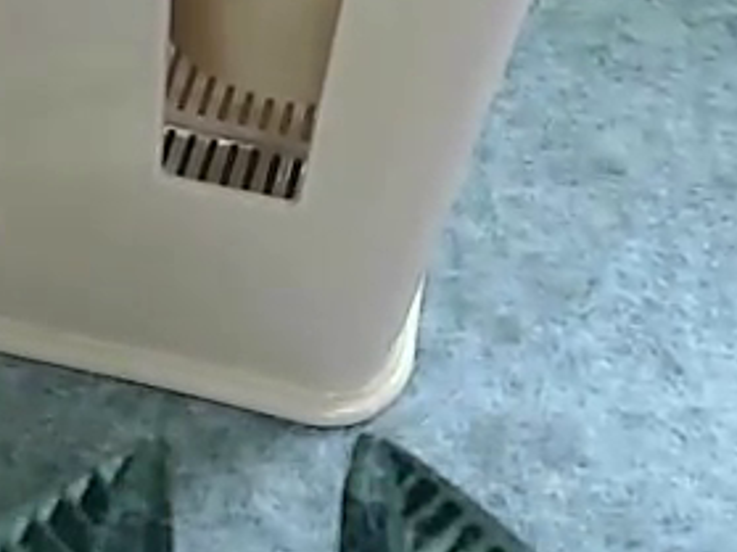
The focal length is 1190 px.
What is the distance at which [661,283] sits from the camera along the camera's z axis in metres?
0.264

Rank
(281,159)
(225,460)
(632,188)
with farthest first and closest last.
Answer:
(632,188), (225,460), (281,159)

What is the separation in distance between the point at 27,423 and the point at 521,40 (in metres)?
0.165

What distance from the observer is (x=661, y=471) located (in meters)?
0.233

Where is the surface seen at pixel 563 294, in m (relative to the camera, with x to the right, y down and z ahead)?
(0.041, 0.004, 0.257)

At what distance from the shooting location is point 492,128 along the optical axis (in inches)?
11.30

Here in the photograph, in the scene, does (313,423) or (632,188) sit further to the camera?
(632,188)

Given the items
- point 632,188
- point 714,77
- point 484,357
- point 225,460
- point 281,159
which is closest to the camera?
point 281,159

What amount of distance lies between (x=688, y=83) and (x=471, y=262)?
90mm

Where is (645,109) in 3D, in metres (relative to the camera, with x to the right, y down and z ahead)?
(0.068, -0.041, 0.301)

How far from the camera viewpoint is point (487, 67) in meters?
0.166

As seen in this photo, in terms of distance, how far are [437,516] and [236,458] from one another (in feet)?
0.351

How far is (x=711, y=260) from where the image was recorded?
271 millimetres

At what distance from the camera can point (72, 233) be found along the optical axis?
0.199m

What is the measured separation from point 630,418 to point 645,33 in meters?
0.124

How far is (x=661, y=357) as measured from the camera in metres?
0.251

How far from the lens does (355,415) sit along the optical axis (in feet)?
0.737

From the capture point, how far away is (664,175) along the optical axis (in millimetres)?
287

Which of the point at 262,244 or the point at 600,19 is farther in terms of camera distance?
the point at 600,19

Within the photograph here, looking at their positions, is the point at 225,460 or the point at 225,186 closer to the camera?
the point at 225,186

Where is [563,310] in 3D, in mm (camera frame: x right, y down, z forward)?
(40, 7, 254)

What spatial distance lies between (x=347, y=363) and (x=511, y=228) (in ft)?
0.219

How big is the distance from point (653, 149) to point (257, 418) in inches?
4.92
